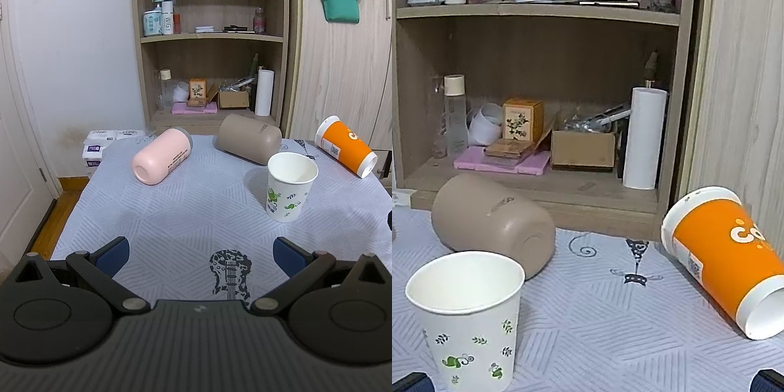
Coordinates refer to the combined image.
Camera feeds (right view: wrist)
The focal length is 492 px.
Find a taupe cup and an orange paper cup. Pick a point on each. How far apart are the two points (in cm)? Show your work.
Taupe cup: at (495, 228), depth ≈ 39.7 cm
Orange paper cup: at (732, 261), depth ≈ 39.1 cm
Gap in the image plane ≈ 19.6 cm
Depth gap = 39.7 − 39.1 = 0.6 cm
Total distance = √(gap in the image plane² + depth gap²) = √(19.6² + 0.6²) = 19.6 cm
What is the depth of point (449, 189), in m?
0.434
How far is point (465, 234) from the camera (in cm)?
41.8
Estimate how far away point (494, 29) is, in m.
0.934
